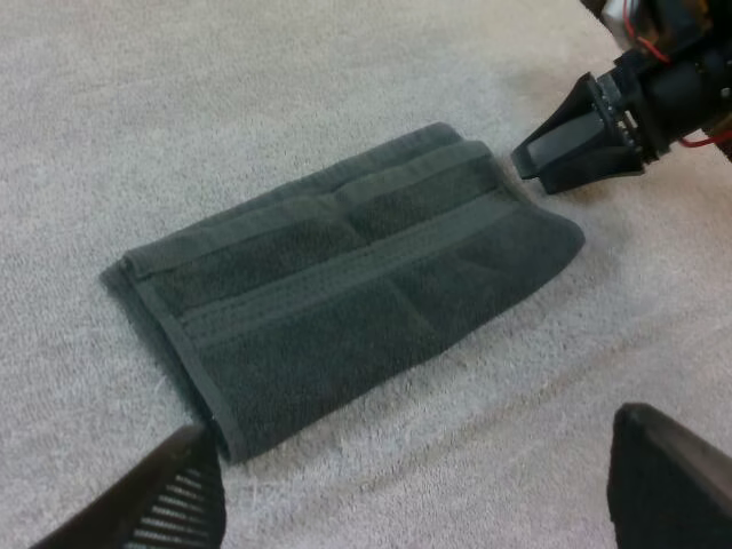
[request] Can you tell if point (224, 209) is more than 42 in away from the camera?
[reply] no
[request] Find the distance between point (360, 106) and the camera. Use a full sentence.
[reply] Point (360, 106) appears at a camera distance of 21.1 in.
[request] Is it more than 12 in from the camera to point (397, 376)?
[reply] yes
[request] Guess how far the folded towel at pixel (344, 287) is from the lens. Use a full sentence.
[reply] Relative to the camera, the folded towel at pixel (344, 287) sits at a depth of 17.2 in.
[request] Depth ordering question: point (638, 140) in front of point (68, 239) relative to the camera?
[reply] no
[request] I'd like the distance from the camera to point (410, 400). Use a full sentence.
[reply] From where the picture was taken, point (410, 400) is about 16.0 in away.
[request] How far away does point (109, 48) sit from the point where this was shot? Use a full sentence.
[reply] The z-distance from the camera to point (109, 48) is 19.5 in.
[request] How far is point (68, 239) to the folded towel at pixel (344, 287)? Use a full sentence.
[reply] From point (68, 239) to the folded towel at pixel (344, 287) it is 6.4 in.
